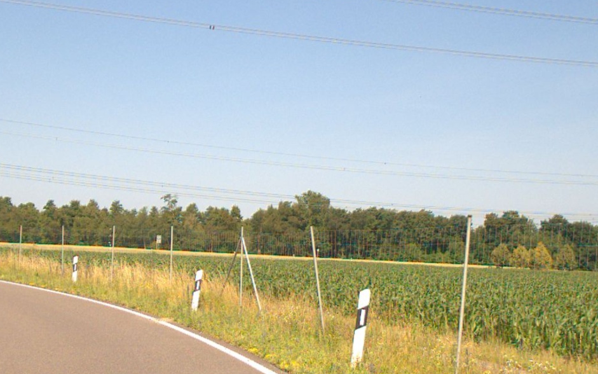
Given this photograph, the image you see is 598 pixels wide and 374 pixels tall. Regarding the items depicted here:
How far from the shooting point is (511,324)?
2406 centimetres

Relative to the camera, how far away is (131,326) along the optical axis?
62.5 ft

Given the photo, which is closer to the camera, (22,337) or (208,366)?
(208,366)

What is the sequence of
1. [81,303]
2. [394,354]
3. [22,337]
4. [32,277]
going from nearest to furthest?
[394,354]
[22,337]
[81,303]
[32,277]

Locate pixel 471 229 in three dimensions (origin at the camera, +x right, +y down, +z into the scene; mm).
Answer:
(1998, 473, 12080)

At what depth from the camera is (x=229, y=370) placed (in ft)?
41.4

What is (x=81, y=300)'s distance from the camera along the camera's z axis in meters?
26.8

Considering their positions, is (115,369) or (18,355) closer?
(115,369)

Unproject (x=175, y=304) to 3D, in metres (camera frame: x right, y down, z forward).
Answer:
(-2.94, 2.66, 24.20)

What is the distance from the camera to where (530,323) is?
23.9 metres

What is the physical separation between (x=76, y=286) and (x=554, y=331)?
1379 cm

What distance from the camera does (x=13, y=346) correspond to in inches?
624

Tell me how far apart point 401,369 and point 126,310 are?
11.8m

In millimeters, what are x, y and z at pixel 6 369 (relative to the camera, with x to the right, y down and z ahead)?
(-3758, 2239, 12897)

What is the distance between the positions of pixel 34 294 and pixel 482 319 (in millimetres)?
12843

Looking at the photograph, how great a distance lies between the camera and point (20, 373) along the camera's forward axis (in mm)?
12485

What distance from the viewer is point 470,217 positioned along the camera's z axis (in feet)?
39.5

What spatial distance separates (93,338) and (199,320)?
2446 millimetres

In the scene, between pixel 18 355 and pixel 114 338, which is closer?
pixel 18 355

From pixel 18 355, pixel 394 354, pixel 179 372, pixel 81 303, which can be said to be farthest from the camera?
pixel 81 303

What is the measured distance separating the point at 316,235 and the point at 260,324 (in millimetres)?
1722

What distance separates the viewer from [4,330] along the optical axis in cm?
1851

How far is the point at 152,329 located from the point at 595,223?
34.8 feet
